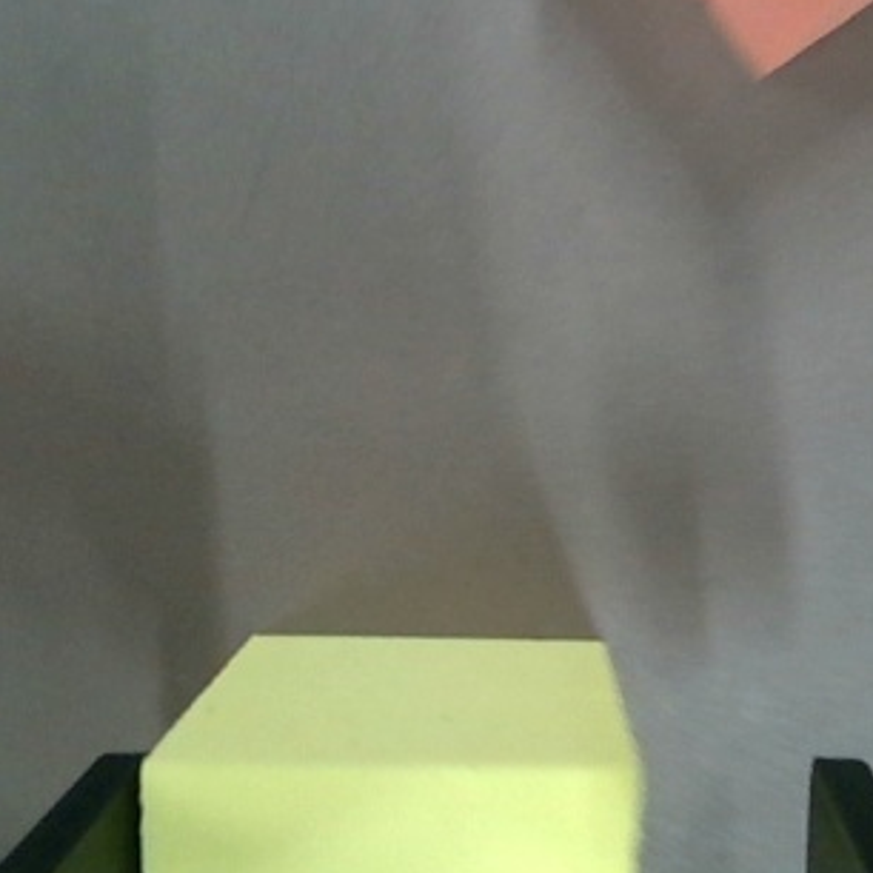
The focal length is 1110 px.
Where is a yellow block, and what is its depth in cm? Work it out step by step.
Pixel: (389, 825)
Endpoints: (144, 860), (634, 860)
Apparent size = 634 - 144 = 490 px
Actual size: about 5.7 cm
Depth = focal length * actual size / apparent size = 1110 * 5.7 / 490 = 12.9 cm
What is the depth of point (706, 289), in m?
0.19
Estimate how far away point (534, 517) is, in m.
0.19
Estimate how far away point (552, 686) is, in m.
0.16
